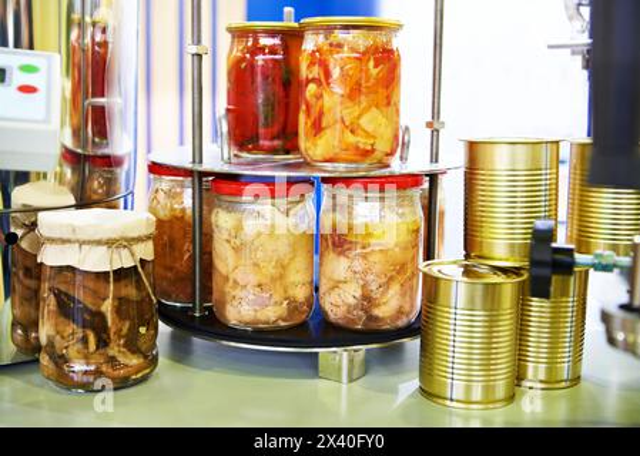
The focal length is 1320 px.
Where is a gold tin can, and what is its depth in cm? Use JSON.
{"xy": [469, 334], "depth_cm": 101.9}
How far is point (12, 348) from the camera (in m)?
1.107
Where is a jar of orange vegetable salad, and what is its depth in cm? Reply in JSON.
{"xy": [349, 91], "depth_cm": 108.2}
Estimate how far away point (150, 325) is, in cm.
107.1
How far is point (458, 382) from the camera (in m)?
1.032
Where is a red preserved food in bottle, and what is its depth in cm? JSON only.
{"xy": [264, 89], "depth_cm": 113.7}
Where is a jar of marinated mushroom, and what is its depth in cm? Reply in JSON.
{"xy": [97, 298], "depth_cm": 103.6}
